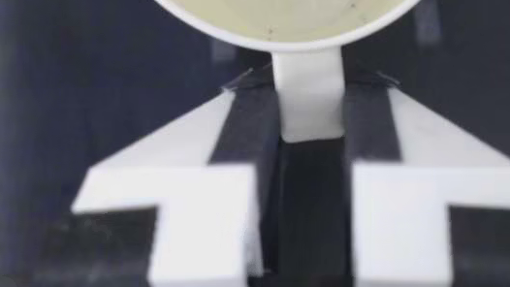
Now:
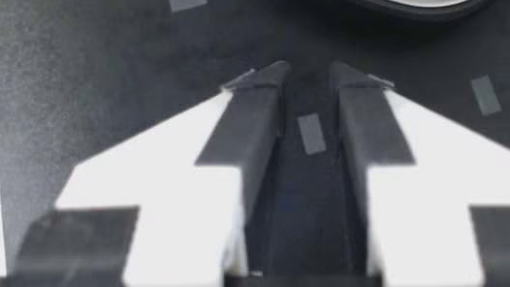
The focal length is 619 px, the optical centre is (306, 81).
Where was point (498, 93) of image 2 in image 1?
[440, 22]
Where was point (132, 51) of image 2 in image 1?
out of view
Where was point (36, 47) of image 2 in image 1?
out of view
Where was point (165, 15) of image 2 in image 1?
out of view
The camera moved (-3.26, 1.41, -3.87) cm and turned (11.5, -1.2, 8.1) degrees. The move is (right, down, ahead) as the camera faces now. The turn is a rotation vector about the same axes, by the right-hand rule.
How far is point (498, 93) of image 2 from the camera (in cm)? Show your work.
Same point in image 1: (440, 22)
Lens distortion: small
Corrected for the turn = (440, 22) rotated by (-11.5, 1.2, -8.1) degrees = (452, 127)
Disparity in x = 452 - 498 = -46 px
Pixels from centre = 452 - 306 = 146 px
Depth = (focal length * move right - pixels from centre * move ahead) / disparity = (619 * (-3.26) - 146 * (-3.87)) / (-46) = (-2017.94 - (-565.02)) / (-46) = -1452.92 / (-46) = 31.6 cm
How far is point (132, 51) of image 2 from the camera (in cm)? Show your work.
Same point in image 1: out of view, so can't triangulate
Depth by eye: about 31.4 cm
